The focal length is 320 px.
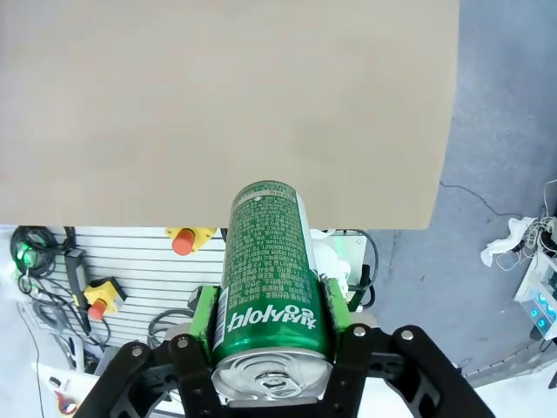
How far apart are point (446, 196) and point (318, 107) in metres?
1.297

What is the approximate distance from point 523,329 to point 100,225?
299.3 cm

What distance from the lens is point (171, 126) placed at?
398 millimetres

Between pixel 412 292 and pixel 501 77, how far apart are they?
128.4cm

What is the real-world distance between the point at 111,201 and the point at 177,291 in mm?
333

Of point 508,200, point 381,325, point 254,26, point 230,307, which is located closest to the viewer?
point 230,307

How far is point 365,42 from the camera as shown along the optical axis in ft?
1.127

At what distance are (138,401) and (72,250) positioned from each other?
0.714 meters

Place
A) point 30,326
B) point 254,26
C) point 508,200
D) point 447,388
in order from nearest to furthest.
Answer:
point 447,388 < point 254,26 < point 30,326 < point 508,200

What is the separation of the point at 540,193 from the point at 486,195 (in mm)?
460

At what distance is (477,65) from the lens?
3.666 ft

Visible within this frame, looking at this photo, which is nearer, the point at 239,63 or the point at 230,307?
the point at 230,307

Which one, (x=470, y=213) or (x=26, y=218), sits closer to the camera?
(x=26, y=218)

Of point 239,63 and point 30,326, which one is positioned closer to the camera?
point 239,63

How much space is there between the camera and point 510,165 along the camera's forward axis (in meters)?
1.329

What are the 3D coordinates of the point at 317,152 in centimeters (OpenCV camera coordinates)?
(5.4, -8.4, 41.5)

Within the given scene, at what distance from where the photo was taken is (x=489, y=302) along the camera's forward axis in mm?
1776

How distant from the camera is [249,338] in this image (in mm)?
109

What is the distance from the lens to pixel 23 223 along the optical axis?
468 millimetres

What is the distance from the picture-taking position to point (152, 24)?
0.330 metres

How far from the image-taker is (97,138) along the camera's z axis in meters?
0.401

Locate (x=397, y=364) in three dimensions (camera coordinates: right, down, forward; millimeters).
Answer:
(45, 56, 103)

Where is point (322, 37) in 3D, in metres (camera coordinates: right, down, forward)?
(0.056, -0.220, 0.343)
